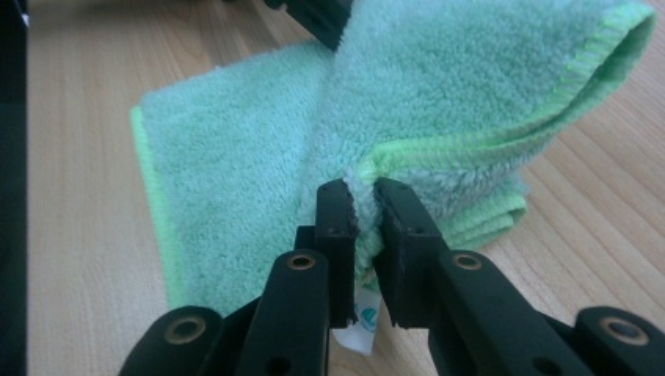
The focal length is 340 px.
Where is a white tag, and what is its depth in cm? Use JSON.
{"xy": [353, 337], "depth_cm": 9.9}
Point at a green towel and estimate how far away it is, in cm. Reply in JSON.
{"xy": [455, 80], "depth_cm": 9.5}
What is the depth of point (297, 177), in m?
0.126
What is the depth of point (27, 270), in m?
0.142
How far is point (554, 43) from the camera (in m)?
0.082
